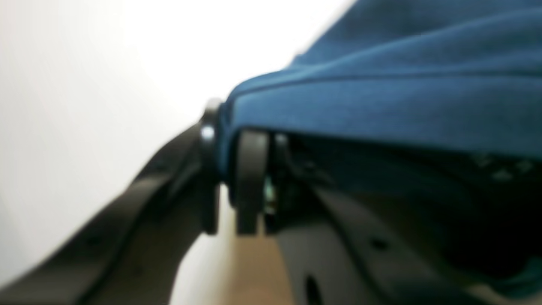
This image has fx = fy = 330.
<question>Using depth, how far is the point at [336, 218] from the point at [203, 83]?</question>
<answer>Roughly 0.169 m.</answer>
<question>Work out how far the point at [74, 215] is from the point at [110, 130].</question>
<answer>Roughly 0.059 m.</answer>
<question>Could you tell me how far apart the point at [190, 82] and the point at [227, 62] really are?</question>
<answer>Roughly 0.029 m.</answer>
<question>Depth to the point at [336, 218], please.</question>
<answer>Roughly 0.071 m.</answer>
<question>How far away does the point at [190, 82] sit from the point where this was shot?</question>
<answer>Roughly 0.217 m.</answer>
